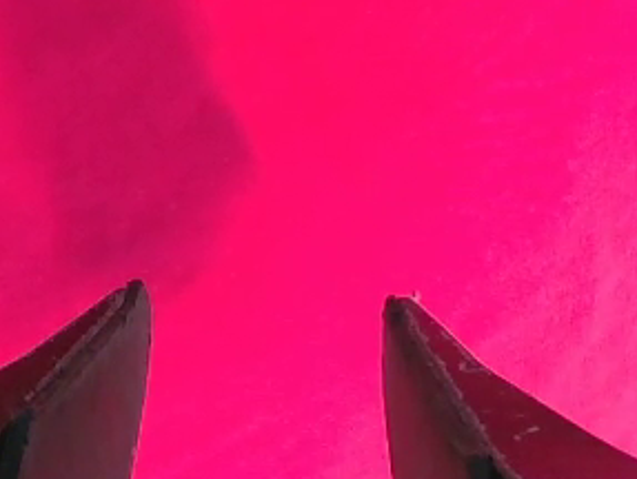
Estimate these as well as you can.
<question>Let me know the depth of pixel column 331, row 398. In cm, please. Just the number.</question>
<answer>27.3</answer>
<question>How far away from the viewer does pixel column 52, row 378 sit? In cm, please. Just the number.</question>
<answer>10.1</answer>
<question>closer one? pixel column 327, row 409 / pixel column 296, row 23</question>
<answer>pixel column 296, row 23</answer>
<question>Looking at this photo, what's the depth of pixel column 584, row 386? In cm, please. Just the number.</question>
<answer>32.2</answer>
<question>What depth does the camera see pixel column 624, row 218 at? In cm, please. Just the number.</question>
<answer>26.7</answer>
